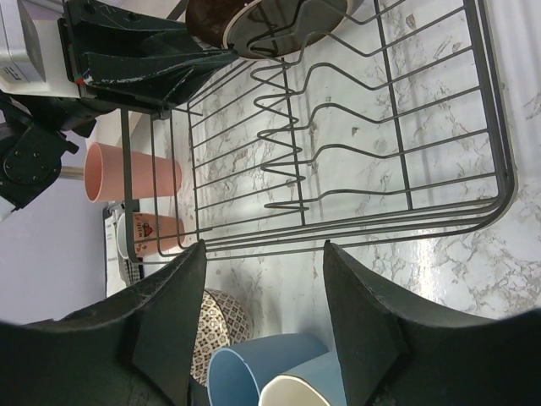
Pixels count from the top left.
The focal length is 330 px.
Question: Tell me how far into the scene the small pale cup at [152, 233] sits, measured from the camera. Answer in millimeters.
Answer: 488 millimeters

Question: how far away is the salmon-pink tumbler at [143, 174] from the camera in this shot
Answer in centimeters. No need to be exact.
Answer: 49 centimeters

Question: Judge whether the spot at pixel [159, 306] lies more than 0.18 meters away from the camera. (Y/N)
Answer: N

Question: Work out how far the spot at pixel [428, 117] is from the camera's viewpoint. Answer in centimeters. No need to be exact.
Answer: 27 centimeters

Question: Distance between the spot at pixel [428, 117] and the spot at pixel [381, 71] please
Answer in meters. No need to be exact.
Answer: 0.06 meters

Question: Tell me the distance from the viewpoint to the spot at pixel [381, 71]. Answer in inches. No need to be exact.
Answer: 12 inches

